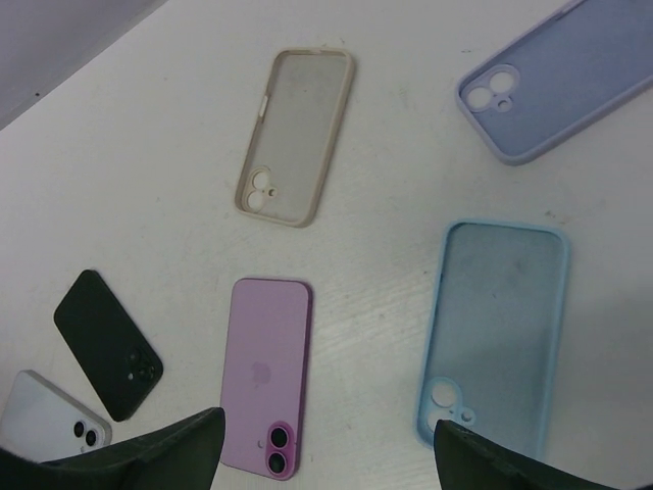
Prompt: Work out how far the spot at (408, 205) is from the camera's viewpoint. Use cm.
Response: 27.6

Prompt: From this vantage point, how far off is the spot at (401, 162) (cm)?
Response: 28.1

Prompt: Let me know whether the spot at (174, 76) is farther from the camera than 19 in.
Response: No

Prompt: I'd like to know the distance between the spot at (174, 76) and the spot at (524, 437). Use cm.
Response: 38.8

